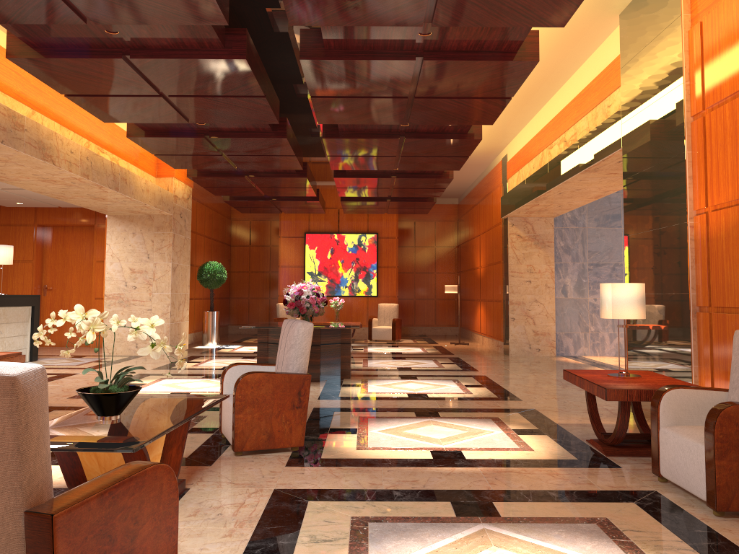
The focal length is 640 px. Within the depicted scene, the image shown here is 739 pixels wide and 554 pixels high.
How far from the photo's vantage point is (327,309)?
17.2 m

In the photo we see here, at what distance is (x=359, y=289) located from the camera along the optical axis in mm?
17201

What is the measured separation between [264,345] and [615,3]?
20.0ft

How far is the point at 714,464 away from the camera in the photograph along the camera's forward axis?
3373mm

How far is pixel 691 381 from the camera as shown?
5.27 m

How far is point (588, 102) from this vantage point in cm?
802

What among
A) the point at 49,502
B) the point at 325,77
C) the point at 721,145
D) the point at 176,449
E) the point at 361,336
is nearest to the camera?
the point at 49,502

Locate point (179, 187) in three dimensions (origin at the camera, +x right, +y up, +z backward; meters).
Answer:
(-3.89, 1.31, -13.07)

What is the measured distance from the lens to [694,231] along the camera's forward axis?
5.35 metres

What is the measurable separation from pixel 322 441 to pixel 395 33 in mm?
3426

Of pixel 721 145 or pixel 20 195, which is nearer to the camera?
pixel 721 145

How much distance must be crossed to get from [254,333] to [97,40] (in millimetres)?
14515

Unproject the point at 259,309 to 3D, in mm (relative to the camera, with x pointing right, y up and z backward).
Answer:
(-3339, -1751, -19403)

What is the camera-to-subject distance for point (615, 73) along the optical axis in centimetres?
715

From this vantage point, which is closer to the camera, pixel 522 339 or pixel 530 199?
pixel 530 199

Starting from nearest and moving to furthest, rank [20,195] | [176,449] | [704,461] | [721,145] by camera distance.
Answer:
[704,461], [176,449], [721,145], [20,195]

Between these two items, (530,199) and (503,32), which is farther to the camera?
(530,199)

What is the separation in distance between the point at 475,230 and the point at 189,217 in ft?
22.9

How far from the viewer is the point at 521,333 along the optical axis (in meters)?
12.5

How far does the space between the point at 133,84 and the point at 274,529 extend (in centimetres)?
490

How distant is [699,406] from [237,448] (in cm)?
309

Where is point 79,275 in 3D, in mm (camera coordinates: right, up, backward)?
(-6468, -545, -14238)

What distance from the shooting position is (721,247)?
4.94 m
